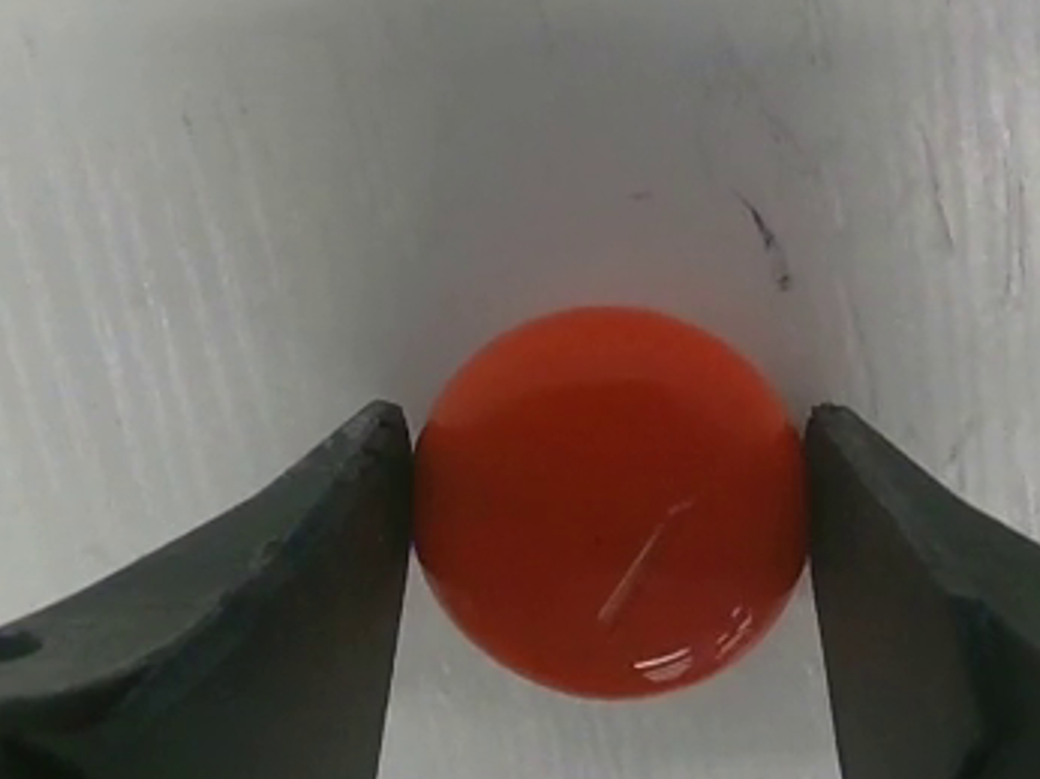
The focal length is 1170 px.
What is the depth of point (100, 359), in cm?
15.6
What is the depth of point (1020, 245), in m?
0.145
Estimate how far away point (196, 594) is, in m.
0.086
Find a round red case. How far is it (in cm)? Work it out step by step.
Position in the image: (611, 509)
Edge pixels: (611, 308), (611, 699)
Size in pixels = 699 - 308 = 391 px
Real size ≈ 4.6 cm
Distance from the camera = focal length · real size / size in pixels = 1170 · 4.6 / 391 = 13.8 cm
